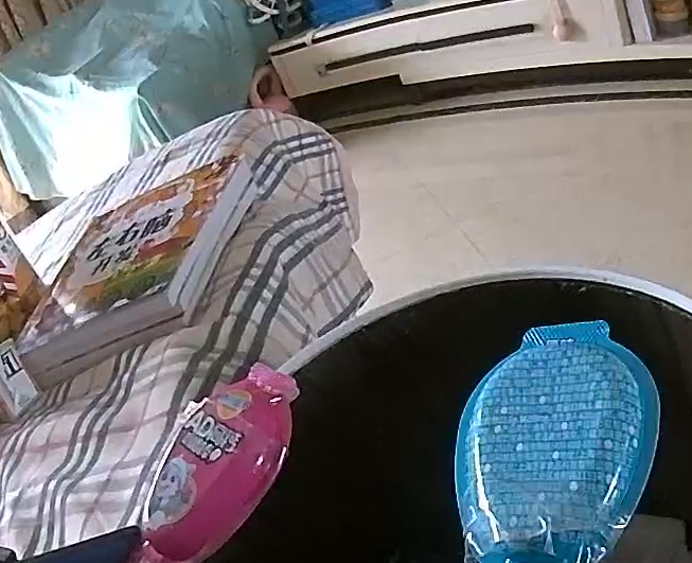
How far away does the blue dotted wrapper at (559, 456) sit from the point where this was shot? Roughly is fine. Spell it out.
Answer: one hundred fifteen millimetres
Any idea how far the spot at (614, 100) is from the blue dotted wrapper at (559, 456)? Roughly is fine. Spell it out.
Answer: one thousand six hundred eleven millimetres
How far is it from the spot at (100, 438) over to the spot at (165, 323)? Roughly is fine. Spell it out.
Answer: seventy-nine millimetres
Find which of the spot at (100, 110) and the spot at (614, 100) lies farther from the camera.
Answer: the spot at (100, 110)
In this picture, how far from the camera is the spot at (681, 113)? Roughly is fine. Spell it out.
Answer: one thousand three hundred forty-four millimetres
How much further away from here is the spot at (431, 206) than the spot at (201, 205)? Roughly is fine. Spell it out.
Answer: one thousand four millimetres
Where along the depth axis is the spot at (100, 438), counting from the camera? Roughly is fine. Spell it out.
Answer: three hundred seven millimetres
